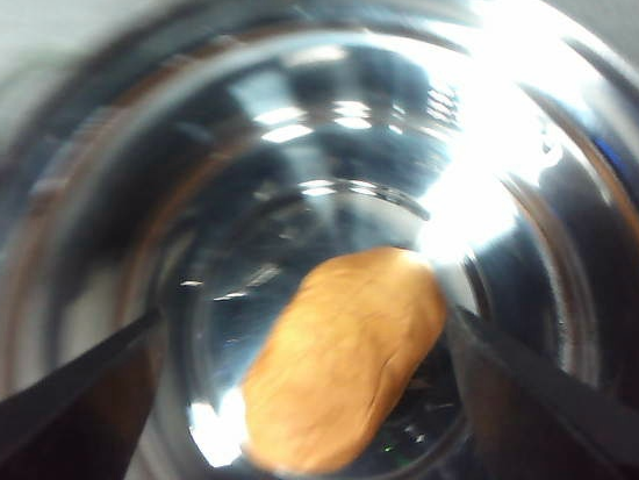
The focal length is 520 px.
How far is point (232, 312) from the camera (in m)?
0.245
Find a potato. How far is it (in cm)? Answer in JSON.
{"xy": [337, 360], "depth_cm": 16.5}
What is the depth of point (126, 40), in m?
0.185
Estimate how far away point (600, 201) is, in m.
0.156
